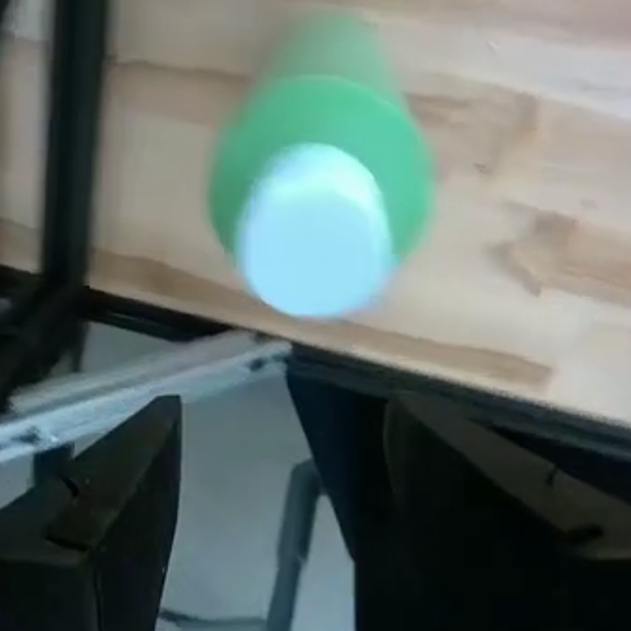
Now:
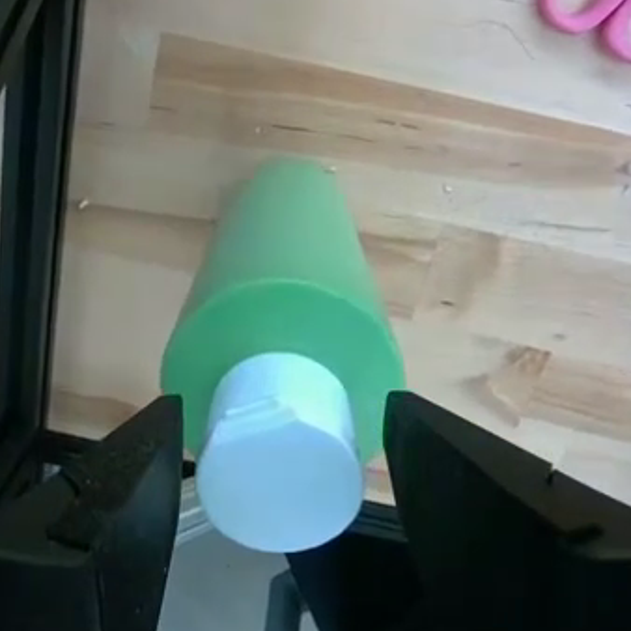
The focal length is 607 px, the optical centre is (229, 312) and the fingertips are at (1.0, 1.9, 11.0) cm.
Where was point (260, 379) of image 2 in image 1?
[302, 168]
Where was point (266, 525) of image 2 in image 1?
[296, 284]
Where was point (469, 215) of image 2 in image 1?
[511, 75]
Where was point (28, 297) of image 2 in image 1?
[71, 153]
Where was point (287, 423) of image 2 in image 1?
[324, 190]
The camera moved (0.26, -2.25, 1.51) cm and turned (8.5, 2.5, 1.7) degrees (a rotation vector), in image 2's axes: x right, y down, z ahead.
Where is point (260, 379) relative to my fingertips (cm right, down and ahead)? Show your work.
Same point in image 1: (302, 168)
Lens distortion: small
With the camera's turn undone = (302, 168) rotated by (-8.5, -2.5, -1.7) degrees = (271, 259)
Shift in y = 259 - 379 = -120 px
Pixels from centre = 259 - 312 = -53 px
Depth = (focal length * move down - pixels from centre * move ahead) / shift = (607 * (-2.25) - (-53) * 1.51) / (-120) = (-1365.75 - (-80.03)) / (-120) = -1285.72 / (-120) = 10.7 cm
Right of the camera = (x - centre x) * depth / focal length = (260 - 229) * 10.7 / 607 = 0.5 cm
Down from the camera = (y - centre y) * depth / focal length = (379 - 312) * 10.7 / 607 = 1.2 cm
From the fingertips = (right, down, depth) - fingertips = (0.5, 1.2, 10.7) - (1.0, 1.9, 11.0) = (-0.5, -0.7, -0.3) cm
Would closing now pinch that exact spot? yes
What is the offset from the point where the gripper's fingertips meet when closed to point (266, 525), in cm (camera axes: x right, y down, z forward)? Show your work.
Same point in image 1: (296, 284)
Lens distortion: small
With the camera's turn undone = (296, 284) rotated by (-8.5, -2.5, -1.7) degrees = (270, 373)
Shift in y = 373 - 525 = -152 px
Pixels from centre = 373 - 312 = 61 px
Depth = (focal length * move down - pixels from centre * move ahead) / shift = (607 * (-2.25) - 61 * 1.51) / (-152) = (-1365.75 - 92.11) / (-152) = -1457.86 / (-152) = 9.6 cm
Right of the camera = (x - centre x) * depth / focal length = (266 - 229) * 9.6 / 607 = 0.6 cm
Down from the camera = (y - centre y) * depth / focal length = (525 - 312) * 9.6 / 607 = 3.4 cm
From the fingertips = (right, down, depth) - fingertips = (0.6, 3.4, 9.6) - (1.0, 1.9, 11.0) = (-0.4, 1.5, -1.4) cm
Would closing now pinch that exact spot? yes
